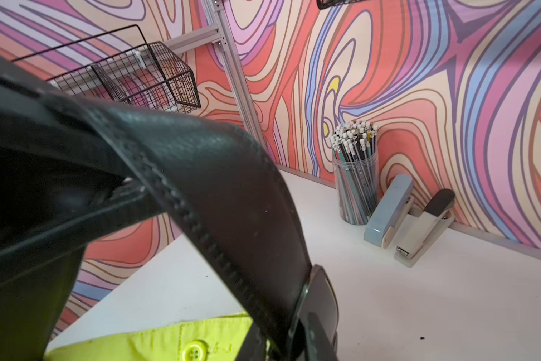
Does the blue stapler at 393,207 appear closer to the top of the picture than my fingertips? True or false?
True
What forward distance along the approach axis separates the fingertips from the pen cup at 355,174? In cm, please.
About 34.8 centimetres
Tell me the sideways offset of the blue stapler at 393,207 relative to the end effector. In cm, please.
Right 19.8 centimetres
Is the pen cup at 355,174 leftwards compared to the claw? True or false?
False
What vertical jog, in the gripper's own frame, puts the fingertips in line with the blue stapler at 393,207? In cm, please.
Down 14.4 centimetres
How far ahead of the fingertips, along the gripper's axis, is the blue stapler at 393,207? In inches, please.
About 13.2 inches
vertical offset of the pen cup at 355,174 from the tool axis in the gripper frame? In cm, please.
Down 8.7 centimetres
